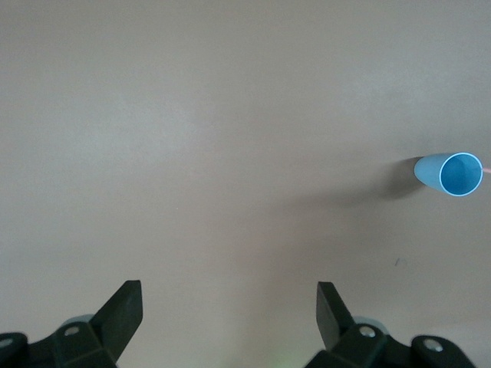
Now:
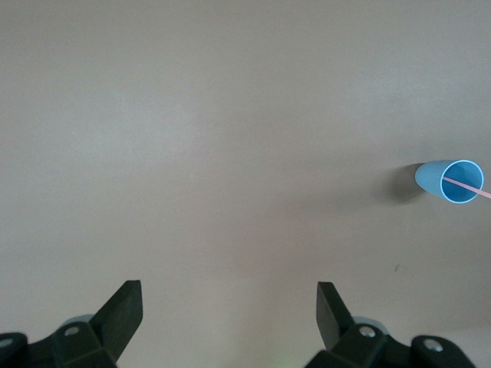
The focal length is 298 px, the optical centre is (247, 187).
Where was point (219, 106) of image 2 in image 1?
[217, 103]
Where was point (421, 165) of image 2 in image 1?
[420, 158]
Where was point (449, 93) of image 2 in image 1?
[448, 86]
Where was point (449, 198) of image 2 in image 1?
[449, 192]
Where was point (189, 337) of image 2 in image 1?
[191, 335]
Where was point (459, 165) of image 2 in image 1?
[458, 157]
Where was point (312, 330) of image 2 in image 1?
[314, 326]
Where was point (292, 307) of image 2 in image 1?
[293, 302]
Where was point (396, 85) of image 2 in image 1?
[393, 79]
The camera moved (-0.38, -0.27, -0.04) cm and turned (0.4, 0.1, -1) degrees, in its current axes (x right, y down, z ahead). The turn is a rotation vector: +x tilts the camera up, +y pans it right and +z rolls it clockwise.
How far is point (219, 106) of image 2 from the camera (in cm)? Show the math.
Match in image 1: (217, 103)
Lens distortion: small
Without the rotation = (217, 103) rotated by (-0.4, -0.1, 1) degrees = (218, 105)
Shift in x = 218 - 219 = -1 px, too small to triangulate
Estimated depth: about 60.5 cm
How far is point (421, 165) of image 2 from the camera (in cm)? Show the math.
Match in image 1: (420, 158)
Lens distortion: small
Without the rotation = (420, 158) rotated by (-0.4, -0.1, 1) degrees = (420, 163)
Shift in y = 163 - 165 = -2 px, too small to triangulate
Estimated depth: about 62.3 cm
